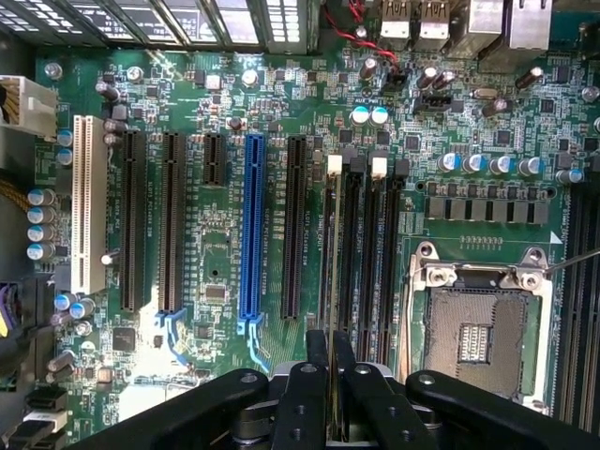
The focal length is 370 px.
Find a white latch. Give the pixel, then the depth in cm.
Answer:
(334,167), 17.0 cm

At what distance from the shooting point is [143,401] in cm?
19.1

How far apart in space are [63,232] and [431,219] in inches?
7.48

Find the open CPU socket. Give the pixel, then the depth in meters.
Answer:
[477, 327], 0.188 meters

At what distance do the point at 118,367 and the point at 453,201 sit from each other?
0.194 m

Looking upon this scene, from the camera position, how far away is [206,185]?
189 mm

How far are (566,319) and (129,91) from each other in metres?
0.253

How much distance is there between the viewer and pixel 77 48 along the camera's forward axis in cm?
18.6

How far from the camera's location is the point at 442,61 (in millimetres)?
183

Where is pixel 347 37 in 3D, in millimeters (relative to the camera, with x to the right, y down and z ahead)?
(22, -89, 169)

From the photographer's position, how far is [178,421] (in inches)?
3.15

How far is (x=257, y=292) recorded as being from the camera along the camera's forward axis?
18.5 centimetres

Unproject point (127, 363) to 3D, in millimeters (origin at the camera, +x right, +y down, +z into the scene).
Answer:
(-91, 71, 194)

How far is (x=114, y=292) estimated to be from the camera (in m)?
0.193

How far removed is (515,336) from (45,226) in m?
0.247

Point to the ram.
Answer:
[330, 412]

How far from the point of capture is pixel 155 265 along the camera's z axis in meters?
0.191
